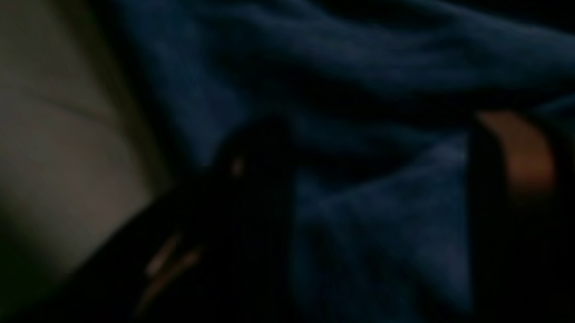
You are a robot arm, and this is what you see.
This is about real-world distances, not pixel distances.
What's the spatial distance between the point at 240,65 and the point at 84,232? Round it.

7 centimetres

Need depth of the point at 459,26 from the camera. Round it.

21 centimetres

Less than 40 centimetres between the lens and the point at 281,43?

Yes

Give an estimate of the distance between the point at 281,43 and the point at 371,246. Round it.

8 centimetres

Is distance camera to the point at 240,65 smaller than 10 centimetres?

No

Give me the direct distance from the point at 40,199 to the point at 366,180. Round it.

10 centimetres

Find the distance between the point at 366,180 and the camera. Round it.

19 centimetres

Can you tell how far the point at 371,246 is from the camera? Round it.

17 centimetres

